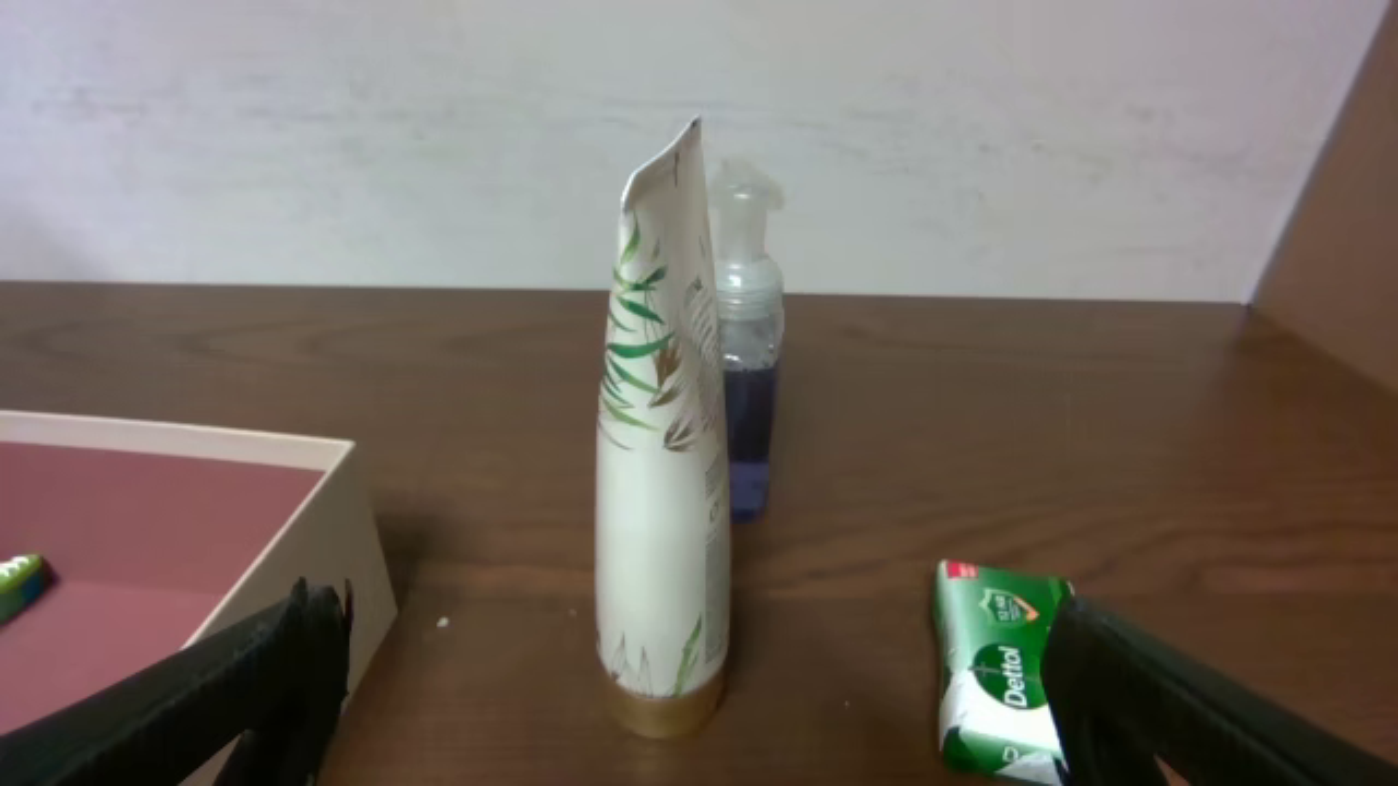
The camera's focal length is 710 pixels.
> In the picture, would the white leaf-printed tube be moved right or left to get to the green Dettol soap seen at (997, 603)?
Right.
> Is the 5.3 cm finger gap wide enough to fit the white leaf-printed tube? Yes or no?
Yes.
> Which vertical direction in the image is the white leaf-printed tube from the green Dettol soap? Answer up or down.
Up.
